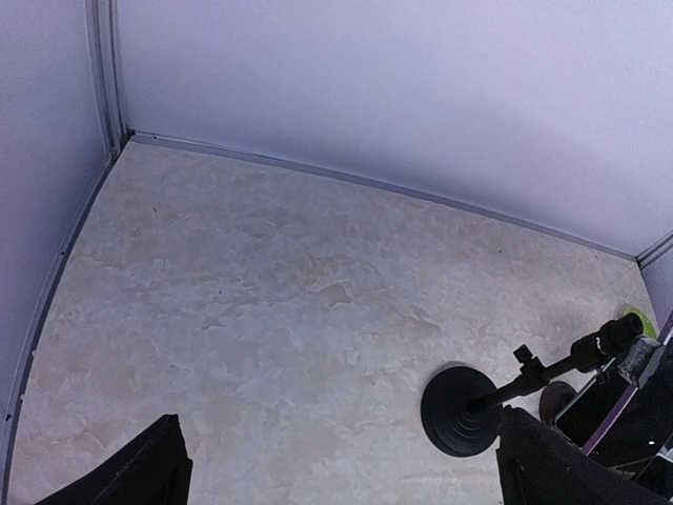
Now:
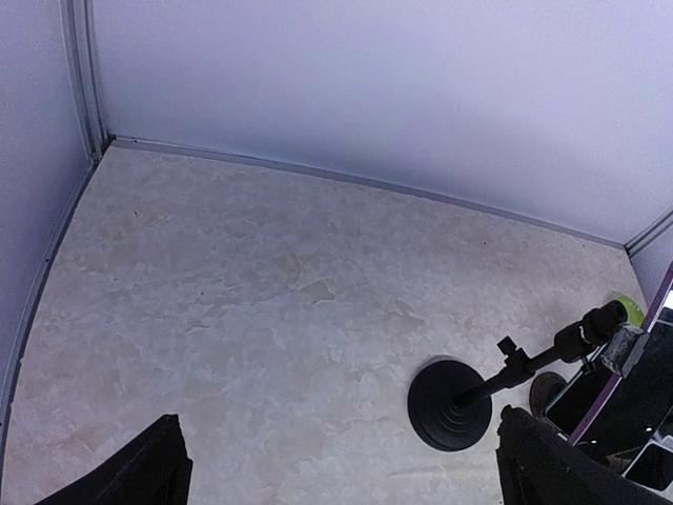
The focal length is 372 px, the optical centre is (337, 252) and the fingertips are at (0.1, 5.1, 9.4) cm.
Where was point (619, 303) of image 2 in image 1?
[636, 315]
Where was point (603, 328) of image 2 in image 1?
[619, 340]
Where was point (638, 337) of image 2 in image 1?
[655, 349]
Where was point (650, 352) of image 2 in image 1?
[665, 365]
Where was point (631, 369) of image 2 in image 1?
[647, 381]
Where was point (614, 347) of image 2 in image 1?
[631, 359]
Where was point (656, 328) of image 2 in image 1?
[672, 341]
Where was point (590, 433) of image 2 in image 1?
[604, 444]
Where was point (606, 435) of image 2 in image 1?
[620, 444]
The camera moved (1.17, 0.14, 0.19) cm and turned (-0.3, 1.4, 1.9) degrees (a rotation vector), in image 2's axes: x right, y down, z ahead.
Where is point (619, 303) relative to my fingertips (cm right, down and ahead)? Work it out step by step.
In image 1: (636, 315)
Lens distortion: too large to triangulate
Depth ≈ 20.3 cm
Right of the camera ≈ 19.4 cm
Down from the camera ≈ 3.5 cm
Offset = (right, down, depth) − fingertips = (19.4, 3.5, 20.3) − (0.1, 5.1, 9.4) = (19.3, -1.6, 10.9) cm
If I closed now, would that point be between the fingertips? no
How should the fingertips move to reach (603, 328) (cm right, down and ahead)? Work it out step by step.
In image 1: (619, 340)
Lens distortion: too large to triangulate
Depth ≈ 20.5 cm
Right of the camera ≈ 18.1 cm
Down from the camera ≈ 5.2 cm
Offset = (right, down, depth) − fingertips = (18.1, 5.2, 20.5) − (0.1, 5.1, 9.4) = (18.0, 0.1, 11.1) cm
If I closed now, would that point be between the fingertips? no
